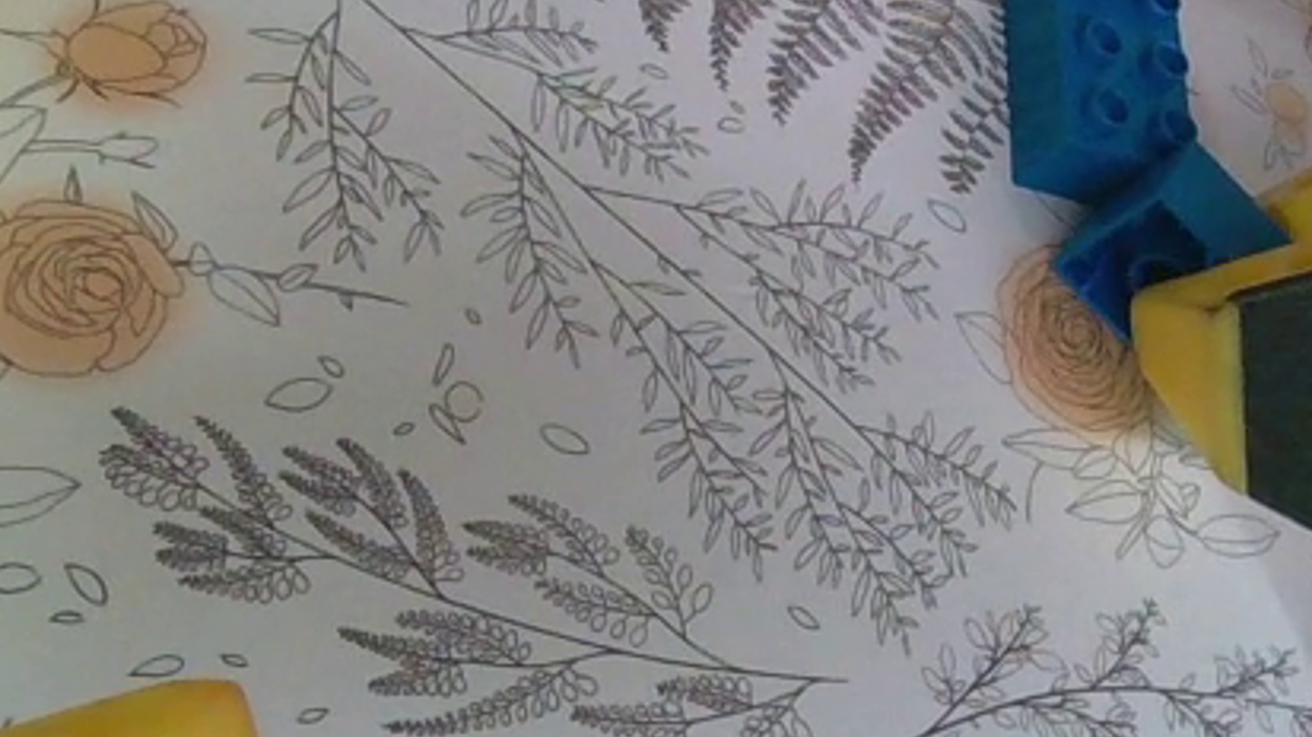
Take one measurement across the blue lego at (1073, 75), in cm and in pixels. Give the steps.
Actual size ≈ 3.6 cm
Endpoints: (1007, 79), (1185, 70)
Size in the image = √((1185 - 1007)² + (79 - 70)²) = 178 px
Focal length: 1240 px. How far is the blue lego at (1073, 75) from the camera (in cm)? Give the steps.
Distance = focal length · actual size / size in the image = 1240 · 3.6 / 178 = 25.1 cm
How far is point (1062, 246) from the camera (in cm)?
25.1
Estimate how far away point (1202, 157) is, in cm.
23.7
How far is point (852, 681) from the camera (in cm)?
19.8
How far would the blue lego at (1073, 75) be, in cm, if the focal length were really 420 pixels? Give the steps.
Distance = focal length · actual size / size in the image = 420 · 3.6 / 178 = 8.5 cm
